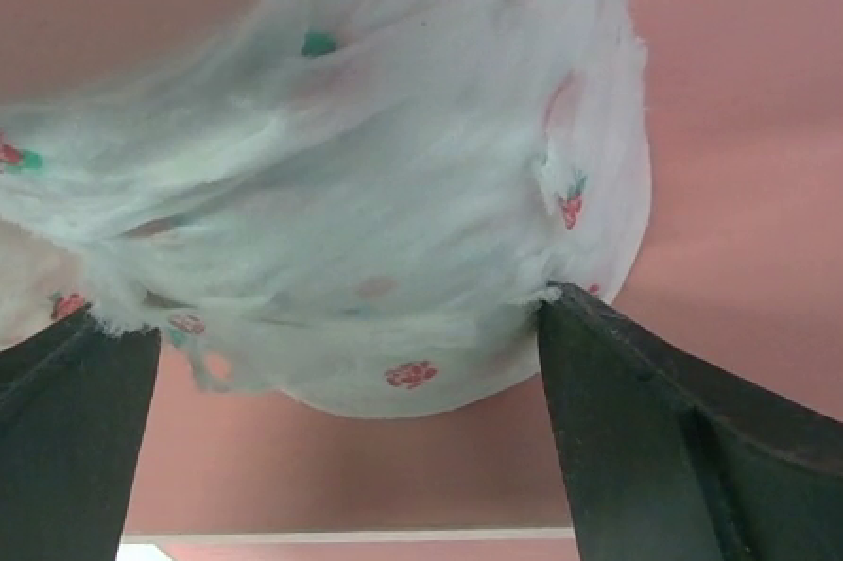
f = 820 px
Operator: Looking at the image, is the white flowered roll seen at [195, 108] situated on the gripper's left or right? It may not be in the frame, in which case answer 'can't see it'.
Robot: left
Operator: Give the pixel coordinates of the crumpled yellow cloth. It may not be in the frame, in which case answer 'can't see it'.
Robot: can't see it
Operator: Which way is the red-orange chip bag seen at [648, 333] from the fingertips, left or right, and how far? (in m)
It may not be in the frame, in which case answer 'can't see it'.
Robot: can't see it
